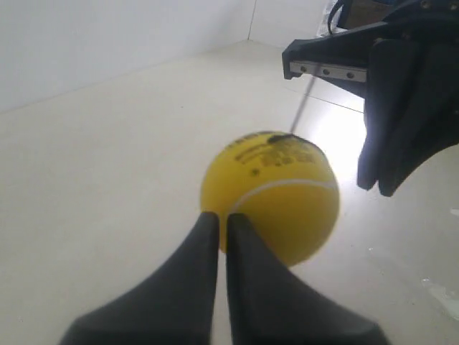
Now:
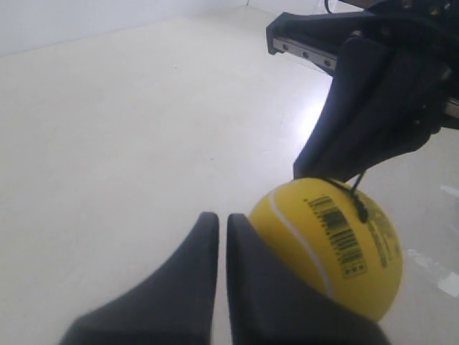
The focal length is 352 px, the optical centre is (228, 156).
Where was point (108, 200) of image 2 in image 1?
[122, 244]
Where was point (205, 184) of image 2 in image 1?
hidden
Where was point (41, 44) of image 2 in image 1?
[55, 93]
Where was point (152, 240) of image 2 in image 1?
hidden
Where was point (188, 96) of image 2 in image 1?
[195, 134]
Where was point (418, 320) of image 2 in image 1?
out of view
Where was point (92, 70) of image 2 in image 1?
[104, 114]
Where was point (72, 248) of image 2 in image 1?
[88, 295]
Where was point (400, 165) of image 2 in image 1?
[409, 192]
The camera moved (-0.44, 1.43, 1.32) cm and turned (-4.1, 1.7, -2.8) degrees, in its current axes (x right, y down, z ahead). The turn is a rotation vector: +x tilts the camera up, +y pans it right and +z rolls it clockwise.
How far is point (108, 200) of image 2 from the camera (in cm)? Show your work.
Match in image 1: (122, 244)
Lens distortion: small
Corrected for the turn = (122, 244) rotated by (4.1, -1.7, 2.8) degrees = (109, 213)
Shift in y = 213 - 200 = 13 px
Pixels from centre = 213 - 156 = 57 px
Depth = (focal length * move down - pixels from centre * move ahead) / shift = (352 * 1.43 - 57 * 1.32) / 13 = (503.36 - 75.24) / 13 = 428.12 / 13 = 32.9 cm
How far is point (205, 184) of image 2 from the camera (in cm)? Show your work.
Match in image 1: hidden, so can't triangulate
Estimated depth ~ 38.8 cm
